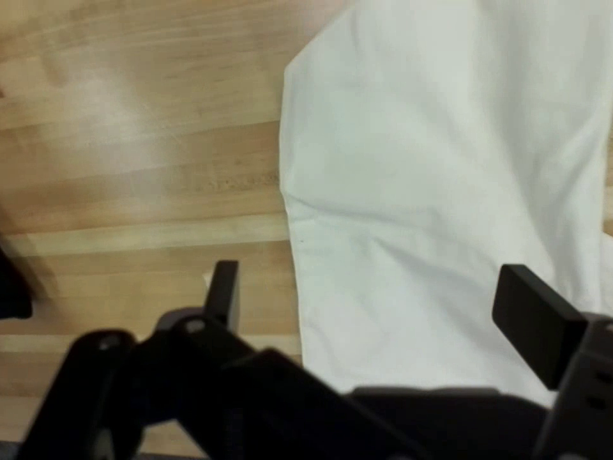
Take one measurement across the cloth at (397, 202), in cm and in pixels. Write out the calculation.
True size ≈ 23.5 cm
Edges: (285, 202), (604, 202)
Size in pixels = 604 − 285 = 319 px
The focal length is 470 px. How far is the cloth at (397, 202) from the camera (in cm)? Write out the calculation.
Distance from the camera = focal length × true size / size in pixels = 470 × 23.5 / 319 = 34.6 cm
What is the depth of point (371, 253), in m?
0.40
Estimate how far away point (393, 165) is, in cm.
35.6
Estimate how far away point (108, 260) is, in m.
0.46
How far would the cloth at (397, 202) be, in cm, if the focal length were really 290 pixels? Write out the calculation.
Distance from the camera = focal length × true size / size in pixels = 290 × 23.5 / 319 = 21.4 cm
